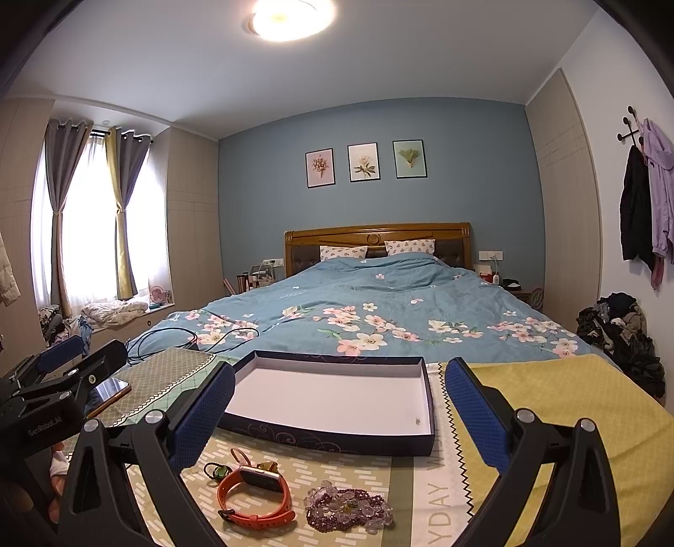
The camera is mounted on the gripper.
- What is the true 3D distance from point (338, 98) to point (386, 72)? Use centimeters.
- 63.9 cm.
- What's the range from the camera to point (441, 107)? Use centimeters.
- 198.0 cm.
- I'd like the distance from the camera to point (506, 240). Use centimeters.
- 207.8 cm.
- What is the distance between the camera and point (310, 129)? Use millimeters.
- 2379 mm.
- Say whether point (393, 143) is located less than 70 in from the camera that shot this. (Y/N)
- N.
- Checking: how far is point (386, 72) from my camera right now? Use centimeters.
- 161.6 cm.
